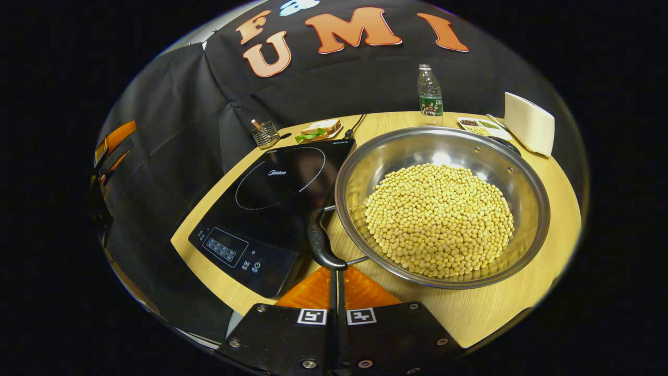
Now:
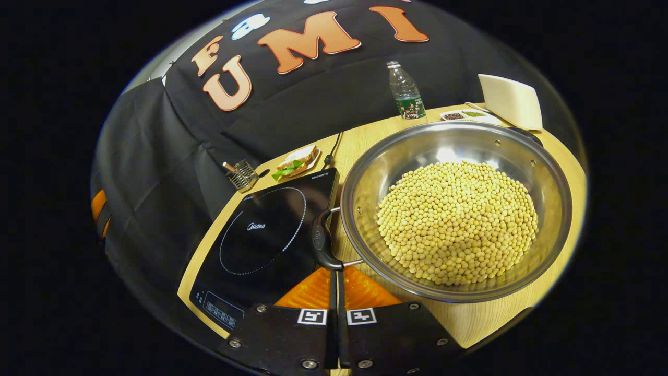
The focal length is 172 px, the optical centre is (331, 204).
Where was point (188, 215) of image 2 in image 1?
[202, 166]
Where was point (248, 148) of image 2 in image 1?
[273, 112]
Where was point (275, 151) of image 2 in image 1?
[299, 119]
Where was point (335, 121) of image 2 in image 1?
[360, 103]
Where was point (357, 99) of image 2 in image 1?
[385, 88]
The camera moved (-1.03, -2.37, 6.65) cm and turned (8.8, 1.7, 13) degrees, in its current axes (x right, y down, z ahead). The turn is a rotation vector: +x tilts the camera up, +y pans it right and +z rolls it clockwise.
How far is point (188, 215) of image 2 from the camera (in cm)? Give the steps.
Same point in image 1: (202, 166)
Lens distortion: too large to triangulate
Depth ≈ 71.3 cm
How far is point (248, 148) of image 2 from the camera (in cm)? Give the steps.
Same point in image 1: (273, 112)
Lens distortion: too large to triangulate
Depth ≈ 78.1 cm
